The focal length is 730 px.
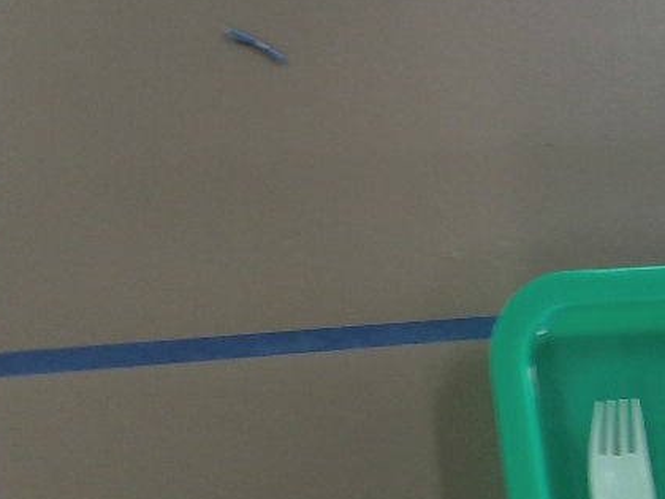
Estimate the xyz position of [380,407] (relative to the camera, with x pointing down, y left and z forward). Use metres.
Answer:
(0.066, -0.020, 0.308)

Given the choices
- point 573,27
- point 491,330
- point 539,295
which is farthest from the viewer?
point 573,27

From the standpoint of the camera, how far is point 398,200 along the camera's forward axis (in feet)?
1.059

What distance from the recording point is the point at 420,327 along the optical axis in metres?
0.316

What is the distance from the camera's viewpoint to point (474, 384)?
1.023 ft

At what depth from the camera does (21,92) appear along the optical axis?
1.056ft

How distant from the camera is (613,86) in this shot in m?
0.338

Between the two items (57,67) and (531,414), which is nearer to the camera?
(531,414)

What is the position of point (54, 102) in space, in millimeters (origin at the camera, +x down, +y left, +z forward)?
(-64, 120, 322)

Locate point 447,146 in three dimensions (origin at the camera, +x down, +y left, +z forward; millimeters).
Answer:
(-46, -52, 328)

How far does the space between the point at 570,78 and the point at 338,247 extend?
0.136 metres

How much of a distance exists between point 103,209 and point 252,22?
106 mm

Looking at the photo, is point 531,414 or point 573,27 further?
point 573,27

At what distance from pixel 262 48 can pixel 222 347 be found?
0.134 m

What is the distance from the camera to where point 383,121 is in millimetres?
328

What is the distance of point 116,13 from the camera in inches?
12.97

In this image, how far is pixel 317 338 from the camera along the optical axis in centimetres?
31.5

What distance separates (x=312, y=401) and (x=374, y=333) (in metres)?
0.039

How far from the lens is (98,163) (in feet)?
1.045

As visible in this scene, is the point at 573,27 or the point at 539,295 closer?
the point at 539,295

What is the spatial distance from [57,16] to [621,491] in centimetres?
31.7

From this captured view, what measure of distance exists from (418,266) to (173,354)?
110 mm

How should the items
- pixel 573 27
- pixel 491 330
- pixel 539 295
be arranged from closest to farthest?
pixel 539 295
pixel 491 330
pixel 573 27
